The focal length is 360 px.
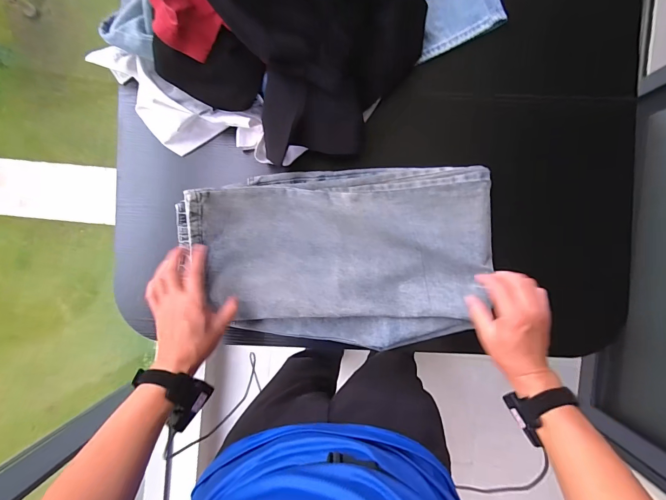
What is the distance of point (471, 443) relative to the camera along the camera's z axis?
139.8cm

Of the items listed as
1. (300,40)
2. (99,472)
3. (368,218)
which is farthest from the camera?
(368,218)

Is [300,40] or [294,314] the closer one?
[300,40]

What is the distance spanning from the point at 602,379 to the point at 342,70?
141.7 centimetres

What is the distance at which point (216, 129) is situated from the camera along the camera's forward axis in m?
0.63

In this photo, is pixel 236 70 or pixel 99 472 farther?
pixel 236 70

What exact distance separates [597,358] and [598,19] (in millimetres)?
1160

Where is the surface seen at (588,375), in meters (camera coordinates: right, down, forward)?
(0.963, 0.475, 1.351)

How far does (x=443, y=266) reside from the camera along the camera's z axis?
0.61 meters

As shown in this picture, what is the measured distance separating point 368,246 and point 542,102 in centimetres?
46.8

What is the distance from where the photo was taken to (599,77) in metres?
0.64

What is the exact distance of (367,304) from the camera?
0.60 meters

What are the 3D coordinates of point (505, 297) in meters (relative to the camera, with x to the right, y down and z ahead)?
(0.228, 0.063, 0.474)

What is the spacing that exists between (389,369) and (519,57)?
0.72 metres

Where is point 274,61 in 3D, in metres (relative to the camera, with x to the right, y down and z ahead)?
(-0.079, -0.254, 0.483)

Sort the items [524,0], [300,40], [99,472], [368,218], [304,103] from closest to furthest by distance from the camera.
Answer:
[99,472] → [300,40] → [304,103] → [368,218] → [524,0]

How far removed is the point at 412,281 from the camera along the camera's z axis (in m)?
0.62

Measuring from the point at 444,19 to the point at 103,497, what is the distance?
81.3 centimetres

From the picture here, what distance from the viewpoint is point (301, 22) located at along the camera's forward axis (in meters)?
0.46

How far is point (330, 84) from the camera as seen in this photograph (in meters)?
0.52

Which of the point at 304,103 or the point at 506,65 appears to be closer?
the point at 304,103

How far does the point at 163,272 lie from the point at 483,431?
1.38 metres

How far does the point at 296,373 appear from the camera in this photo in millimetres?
868
